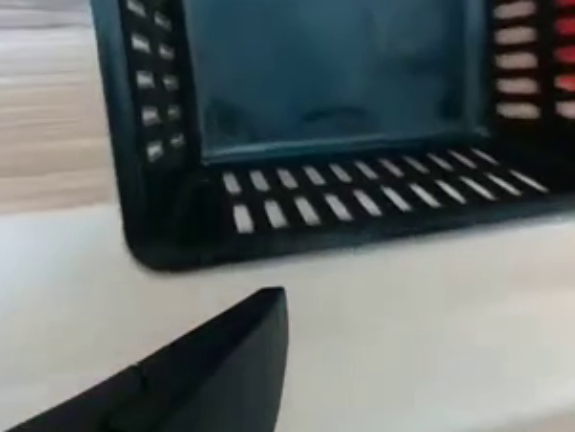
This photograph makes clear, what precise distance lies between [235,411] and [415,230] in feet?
0.201

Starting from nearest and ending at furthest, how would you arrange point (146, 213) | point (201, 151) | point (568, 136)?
point (146, 213), point (568, 136), point (201, 151)

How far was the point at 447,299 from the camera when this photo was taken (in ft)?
0.643

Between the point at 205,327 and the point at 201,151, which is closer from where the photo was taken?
the point at 205,327

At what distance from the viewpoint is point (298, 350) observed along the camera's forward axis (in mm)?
191

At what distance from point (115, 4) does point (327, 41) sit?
0.074 m

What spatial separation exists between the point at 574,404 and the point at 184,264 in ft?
0.535

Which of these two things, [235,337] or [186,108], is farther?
[186,108]

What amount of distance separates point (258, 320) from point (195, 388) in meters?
0.021

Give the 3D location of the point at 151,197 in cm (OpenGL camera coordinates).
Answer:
(-2.5, 0.3, -12.2)

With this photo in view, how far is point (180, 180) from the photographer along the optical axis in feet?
0.488

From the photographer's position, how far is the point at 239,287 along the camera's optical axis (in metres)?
0.185

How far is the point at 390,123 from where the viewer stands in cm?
17.5

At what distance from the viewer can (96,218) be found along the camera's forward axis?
17.6cm

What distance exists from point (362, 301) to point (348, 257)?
15 mm

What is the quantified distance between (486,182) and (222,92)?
2.88 inches

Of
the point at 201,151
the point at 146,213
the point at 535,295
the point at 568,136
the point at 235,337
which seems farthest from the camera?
the point at 535,295

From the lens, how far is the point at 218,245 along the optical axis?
0.120m

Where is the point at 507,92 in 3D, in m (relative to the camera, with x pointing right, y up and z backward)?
(0.063, 0.036, -0.170)

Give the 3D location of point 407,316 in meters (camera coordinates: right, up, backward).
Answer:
(0.039, -0.032, -0.195)

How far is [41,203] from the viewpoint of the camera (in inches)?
6.81

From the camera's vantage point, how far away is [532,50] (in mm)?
157

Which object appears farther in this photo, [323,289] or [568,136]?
[323,289]
